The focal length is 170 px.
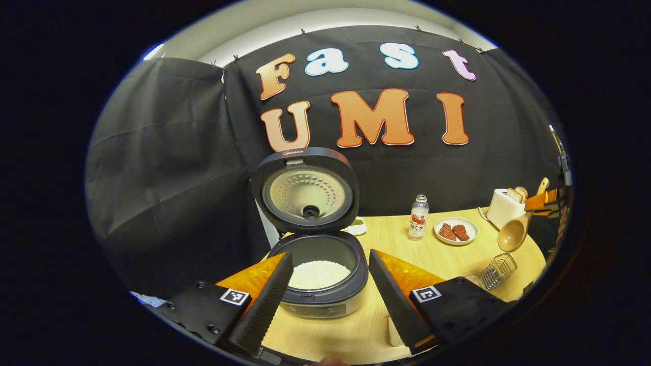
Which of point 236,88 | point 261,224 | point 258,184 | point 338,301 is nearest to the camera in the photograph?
point 338,301

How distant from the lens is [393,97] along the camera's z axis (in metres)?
0.585

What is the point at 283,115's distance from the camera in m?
0.793

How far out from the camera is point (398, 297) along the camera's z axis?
6.5 cm

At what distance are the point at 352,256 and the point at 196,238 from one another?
2.417 ft

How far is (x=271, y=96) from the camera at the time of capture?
30.57 inches

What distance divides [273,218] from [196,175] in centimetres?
57.5

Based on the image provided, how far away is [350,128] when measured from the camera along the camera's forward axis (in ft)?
2.313

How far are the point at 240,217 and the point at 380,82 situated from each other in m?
1.161

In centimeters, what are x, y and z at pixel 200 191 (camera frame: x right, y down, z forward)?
(-62.2, 4.1, 63.4)

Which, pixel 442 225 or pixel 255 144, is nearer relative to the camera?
pixel 442 225

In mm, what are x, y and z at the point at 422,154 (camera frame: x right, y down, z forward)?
(432, -154, 624)

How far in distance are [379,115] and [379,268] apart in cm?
70.7

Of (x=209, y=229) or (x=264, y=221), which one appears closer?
(x=209, y=229)

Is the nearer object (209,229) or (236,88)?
(209,229)

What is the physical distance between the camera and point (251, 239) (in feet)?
3.274

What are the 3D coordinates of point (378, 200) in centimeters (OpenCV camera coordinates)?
(25.8, 8.7, 76.9)

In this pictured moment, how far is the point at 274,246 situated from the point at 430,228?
61.9cm

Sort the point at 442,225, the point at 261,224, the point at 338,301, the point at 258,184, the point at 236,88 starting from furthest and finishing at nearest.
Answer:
the point at 261,224 > the point at 236,88 > the point at 442,225 > the point at 258,184 > the point at 338,301

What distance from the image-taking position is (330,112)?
711mm

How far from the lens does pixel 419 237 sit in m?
0.516

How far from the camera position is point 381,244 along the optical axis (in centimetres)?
55.7

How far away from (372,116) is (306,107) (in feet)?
1.080
